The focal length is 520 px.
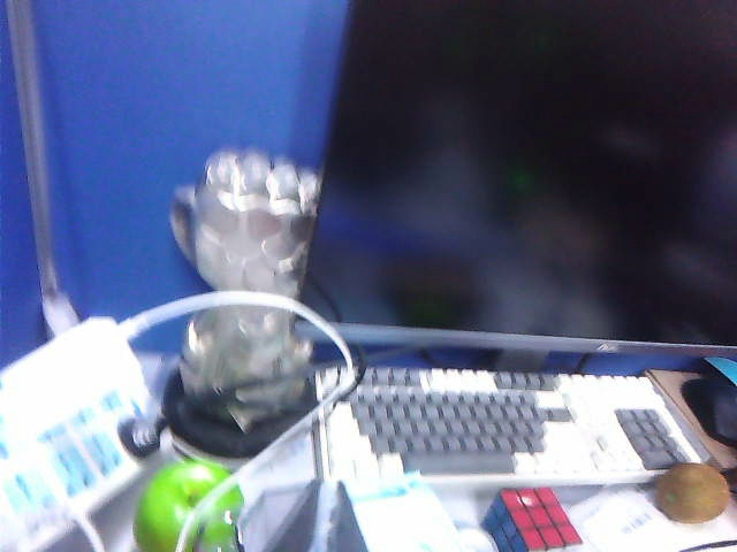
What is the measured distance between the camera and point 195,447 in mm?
499

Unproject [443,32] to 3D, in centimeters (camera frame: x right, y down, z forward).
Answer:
(3.9, -14.6, 31.3)

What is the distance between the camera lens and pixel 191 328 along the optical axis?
0.485 m

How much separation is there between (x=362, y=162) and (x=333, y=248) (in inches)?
2.81

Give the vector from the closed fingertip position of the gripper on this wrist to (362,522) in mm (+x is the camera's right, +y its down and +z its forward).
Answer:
(-4, 168, 346)

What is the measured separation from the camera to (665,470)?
576mm

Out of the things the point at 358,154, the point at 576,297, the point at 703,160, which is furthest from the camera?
the point at 576,297

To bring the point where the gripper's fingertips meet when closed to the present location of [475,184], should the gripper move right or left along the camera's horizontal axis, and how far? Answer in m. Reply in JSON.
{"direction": "right", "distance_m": 0.079}

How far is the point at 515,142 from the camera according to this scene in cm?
36.2

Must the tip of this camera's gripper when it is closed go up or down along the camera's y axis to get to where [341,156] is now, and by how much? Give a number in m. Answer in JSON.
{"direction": "up", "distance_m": 0.119}

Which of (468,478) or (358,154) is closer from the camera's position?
(358,154)

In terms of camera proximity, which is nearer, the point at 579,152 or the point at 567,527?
the point at 579,152

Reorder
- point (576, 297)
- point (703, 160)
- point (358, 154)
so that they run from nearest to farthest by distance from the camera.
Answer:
point (358, 154), point (703, 160), point (576, 297)

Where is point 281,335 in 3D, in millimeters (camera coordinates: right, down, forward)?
(-89, 53, 482)

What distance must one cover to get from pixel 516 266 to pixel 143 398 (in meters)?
0.349

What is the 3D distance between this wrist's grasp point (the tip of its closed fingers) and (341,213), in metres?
0.292

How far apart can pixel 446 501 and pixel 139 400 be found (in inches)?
11.97

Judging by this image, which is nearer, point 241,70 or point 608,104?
point 608,104

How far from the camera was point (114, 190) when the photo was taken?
0.493 metres

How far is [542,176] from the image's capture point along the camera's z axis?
0.382m

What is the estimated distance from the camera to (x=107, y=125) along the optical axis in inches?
18.07

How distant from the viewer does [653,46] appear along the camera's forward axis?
337mm

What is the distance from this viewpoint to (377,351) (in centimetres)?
61.4

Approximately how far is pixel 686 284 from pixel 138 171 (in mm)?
513

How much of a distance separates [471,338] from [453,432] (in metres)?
0.133

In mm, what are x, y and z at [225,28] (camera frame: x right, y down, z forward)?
(-123, -201, 422)

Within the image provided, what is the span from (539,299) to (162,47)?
14.91 inches
